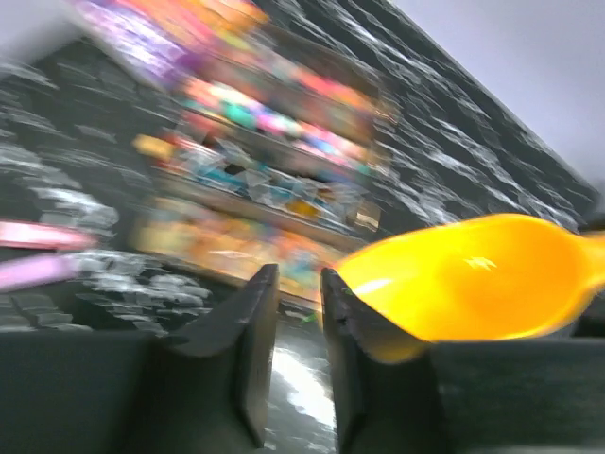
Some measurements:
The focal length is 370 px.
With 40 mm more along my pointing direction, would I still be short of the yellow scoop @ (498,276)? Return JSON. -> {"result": false}
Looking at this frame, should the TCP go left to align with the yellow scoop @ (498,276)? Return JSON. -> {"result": false}
